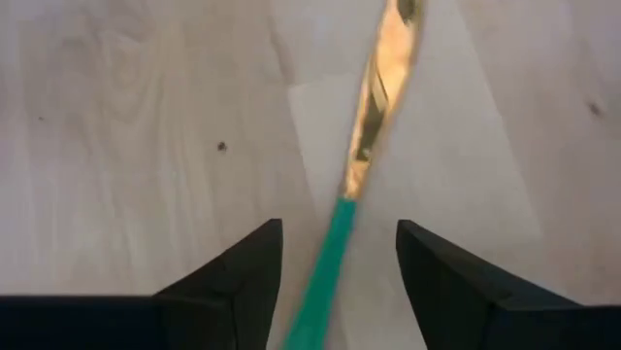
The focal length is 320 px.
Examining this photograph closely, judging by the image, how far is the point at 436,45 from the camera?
153 mm

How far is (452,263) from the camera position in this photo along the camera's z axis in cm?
7.4

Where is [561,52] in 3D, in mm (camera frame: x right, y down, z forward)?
(118, -59, 146)

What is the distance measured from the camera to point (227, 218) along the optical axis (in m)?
0.15

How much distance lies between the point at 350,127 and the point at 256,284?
0.325 ft

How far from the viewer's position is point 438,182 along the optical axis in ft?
0.47

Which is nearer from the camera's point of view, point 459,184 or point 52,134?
point 459,184

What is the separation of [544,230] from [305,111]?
0.12m

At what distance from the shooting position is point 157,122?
163 millimetres

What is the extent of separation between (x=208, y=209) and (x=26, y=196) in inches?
4.04

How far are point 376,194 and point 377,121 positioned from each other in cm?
3.6

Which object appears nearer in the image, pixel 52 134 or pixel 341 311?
pixel 341 311

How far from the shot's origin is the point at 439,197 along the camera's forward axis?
143mm

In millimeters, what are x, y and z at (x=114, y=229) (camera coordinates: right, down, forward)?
(-100, 27, 158)

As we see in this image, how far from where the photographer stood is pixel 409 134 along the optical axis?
0.15 m

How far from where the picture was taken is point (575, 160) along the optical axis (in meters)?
0.14

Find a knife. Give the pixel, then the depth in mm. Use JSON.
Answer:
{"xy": [374, 107], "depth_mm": 152}
